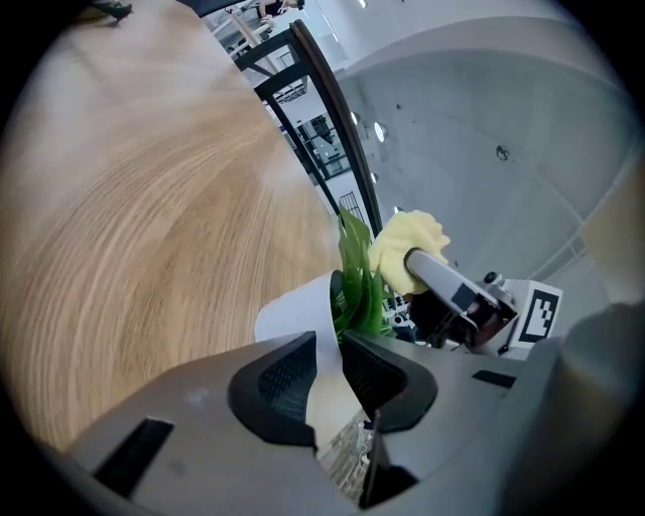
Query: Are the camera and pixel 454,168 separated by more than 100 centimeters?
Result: yes
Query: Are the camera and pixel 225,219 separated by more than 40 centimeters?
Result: no
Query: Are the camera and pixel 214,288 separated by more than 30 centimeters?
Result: no
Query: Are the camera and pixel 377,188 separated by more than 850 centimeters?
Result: no
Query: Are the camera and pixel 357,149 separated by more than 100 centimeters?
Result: no
